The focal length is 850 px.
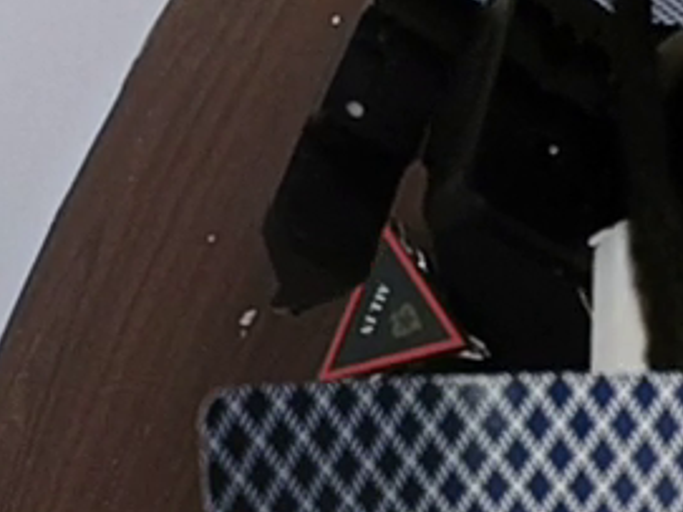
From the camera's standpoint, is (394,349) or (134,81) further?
(134,81)

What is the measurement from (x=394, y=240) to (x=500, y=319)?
4.9 centimetres

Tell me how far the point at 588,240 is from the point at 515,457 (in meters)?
0.07

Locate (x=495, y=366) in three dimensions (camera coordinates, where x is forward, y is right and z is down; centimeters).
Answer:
(26.7, 4.9, 3.6)

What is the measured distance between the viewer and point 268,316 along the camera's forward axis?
33.7cm

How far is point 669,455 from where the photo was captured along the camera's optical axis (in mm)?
65

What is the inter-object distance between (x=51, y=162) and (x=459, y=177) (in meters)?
0.38

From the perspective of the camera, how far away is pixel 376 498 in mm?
70

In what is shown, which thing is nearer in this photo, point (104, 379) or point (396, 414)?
point (396, 414)

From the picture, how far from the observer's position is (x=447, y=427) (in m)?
0.07

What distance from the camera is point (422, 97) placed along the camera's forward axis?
15.7 centimetres

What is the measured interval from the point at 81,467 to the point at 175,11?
0.25 meters

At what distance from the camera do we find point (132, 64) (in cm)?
46.7

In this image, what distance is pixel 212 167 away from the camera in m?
0.39

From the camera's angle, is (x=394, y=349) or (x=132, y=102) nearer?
(x=394, y=349)

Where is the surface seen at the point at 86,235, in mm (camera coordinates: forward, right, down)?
(435, -134, -11)

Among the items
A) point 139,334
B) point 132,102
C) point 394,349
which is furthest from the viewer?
point 132,102

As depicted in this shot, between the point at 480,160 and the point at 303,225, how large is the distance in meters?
0.03

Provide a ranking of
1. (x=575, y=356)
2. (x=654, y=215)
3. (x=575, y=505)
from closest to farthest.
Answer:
(x=575, y=505)
(x=654, y=215)
(x=575, y=356)

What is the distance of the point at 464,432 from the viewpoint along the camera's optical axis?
0.07m

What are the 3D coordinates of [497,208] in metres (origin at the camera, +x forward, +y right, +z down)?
(0.125, 0.023, -0.007)

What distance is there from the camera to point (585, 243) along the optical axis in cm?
13.0

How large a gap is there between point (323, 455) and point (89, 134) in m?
0.42
